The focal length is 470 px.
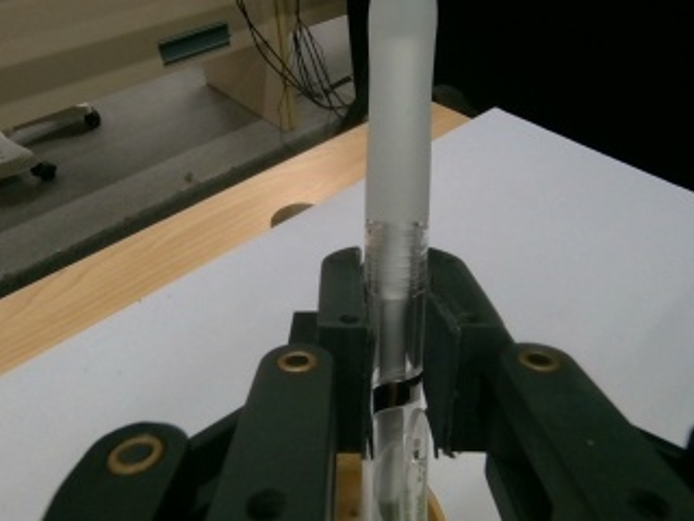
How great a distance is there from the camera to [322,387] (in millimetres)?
66

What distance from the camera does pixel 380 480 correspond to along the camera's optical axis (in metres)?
0.09

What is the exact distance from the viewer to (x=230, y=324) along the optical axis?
0.31 meters

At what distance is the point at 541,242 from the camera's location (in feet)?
1.18

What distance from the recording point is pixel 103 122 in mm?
1773

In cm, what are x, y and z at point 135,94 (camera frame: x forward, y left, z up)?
(193.0, 87.8, 68.9)

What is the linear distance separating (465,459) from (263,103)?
165.2cm

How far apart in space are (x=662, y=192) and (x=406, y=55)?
40.3 centimetres

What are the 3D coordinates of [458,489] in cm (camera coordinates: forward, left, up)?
(23.3, -5.5, -11.4)

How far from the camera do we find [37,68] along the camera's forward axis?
3.613 ft

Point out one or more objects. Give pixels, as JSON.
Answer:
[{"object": "clear test tube", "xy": [395, 218]}]

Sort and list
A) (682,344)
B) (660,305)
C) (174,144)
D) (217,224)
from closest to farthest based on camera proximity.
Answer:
(682,344), (660,305), (217,224), (174,144)

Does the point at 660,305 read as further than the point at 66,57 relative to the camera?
No

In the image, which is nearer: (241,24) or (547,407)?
(547,407)

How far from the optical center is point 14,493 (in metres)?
0.24

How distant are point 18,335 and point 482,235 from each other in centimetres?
35.1

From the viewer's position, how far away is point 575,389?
65 mm

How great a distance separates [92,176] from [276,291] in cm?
146.0
